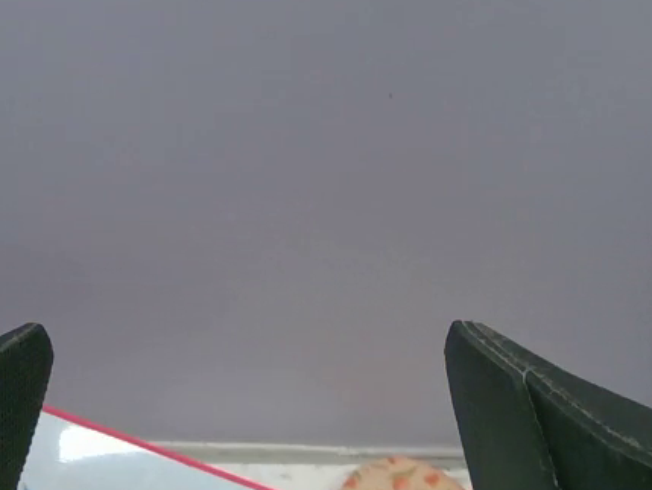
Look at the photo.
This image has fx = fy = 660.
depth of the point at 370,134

72.5 centimetres

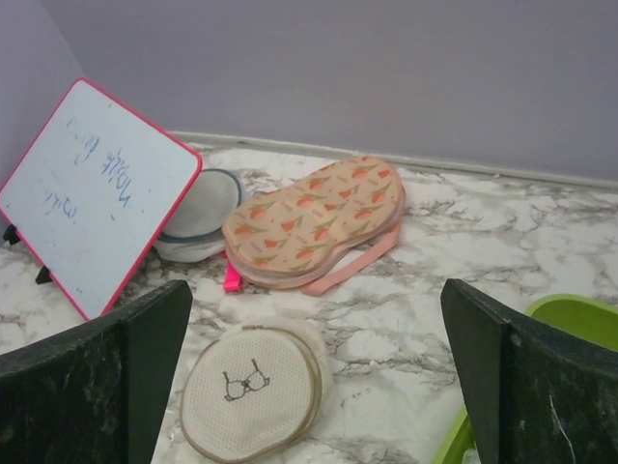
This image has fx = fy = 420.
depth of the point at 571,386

6.7 centimetres

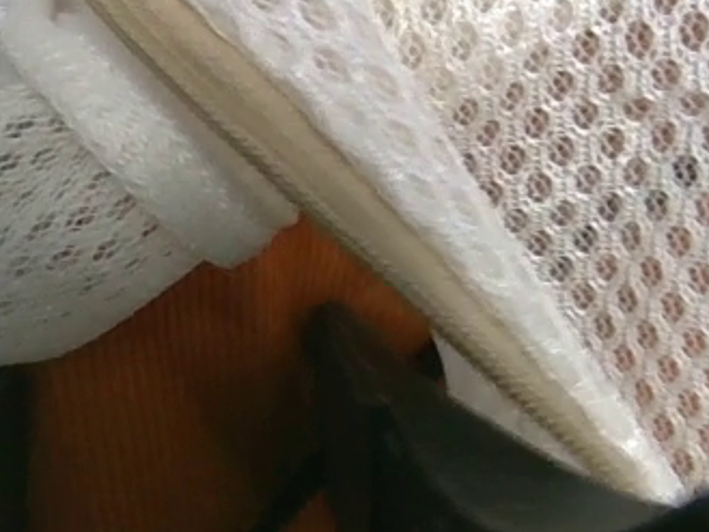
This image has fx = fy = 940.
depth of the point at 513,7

10.9 centimetres

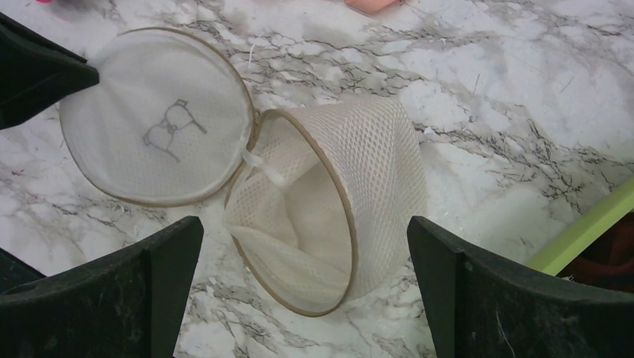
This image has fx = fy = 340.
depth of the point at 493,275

8.1 centimetres

